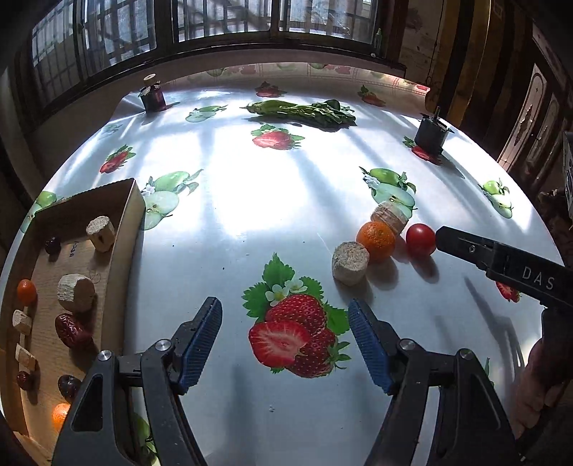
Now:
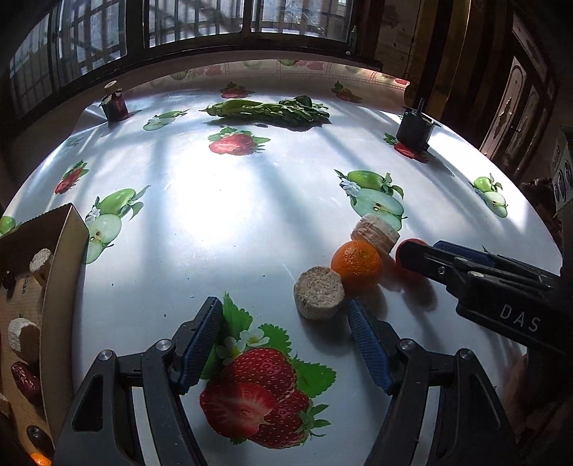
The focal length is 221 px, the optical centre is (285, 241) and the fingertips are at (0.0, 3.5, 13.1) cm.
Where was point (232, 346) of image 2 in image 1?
[278, 291]
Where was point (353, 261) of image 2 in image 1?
[372, 236]
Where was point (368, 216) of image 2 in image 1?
[384, 203]
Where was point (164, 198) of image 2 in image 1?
[216, 180]
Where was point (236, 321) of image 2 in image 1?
[282, 273]
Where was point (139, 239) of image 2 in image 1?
[197, 211]
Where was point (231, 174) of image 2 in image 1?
[273, 165]
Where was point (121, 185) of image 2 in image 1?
[174, 168]
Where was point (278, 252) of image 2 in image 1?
[314, 225]
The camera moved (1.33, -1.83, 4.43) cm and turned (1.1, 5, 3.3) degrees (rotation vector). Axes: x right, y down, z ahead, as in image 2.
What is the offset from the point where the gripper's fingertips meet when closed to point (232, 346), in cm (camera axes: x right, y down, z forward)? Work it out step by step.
In image 1: (278, 291)
Lens distortion: too large to triangulate
Depth by eye ≈ 11.1 cm
Right of the camera ≈ -3.0 cm
Down from the camera ≈ 5.9 cm
From the fingertips = (right, down, depth) - fingertips = (-3.0, 5.9, 11.1) - (0.0, 3.5, 13.1) = (-3.0, 2.4, -2.0) cm
Between the fingers? no
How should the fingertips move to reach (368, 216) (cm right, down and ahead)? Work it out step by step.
In image 1: (384, 203)
Lens distortion: too large to triangulate
Depth by eye ≈ 14.8 cm
Right of the camera ≈ 5.9 cm
Down from the camera ≈ -1.8 cm
From the fingertips = (right, down, depth) - fingertips = (5.9, -1.8, 14.8) - (0.0, 3.5, 13.1) = (5.9, -5.3, 1.7) cm
Between the fingers? no
